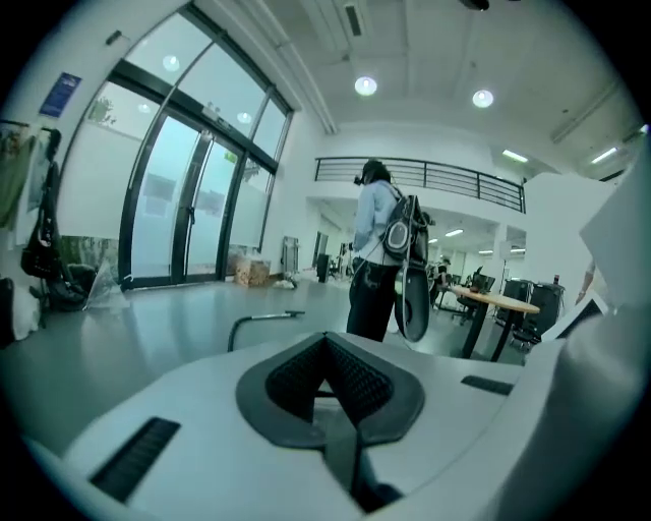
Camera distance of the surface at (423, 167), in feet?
About 11.0 feet

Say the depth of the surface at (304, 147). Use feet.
About 12.0 feet

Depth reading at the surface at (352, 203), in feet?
About 14.5 feet

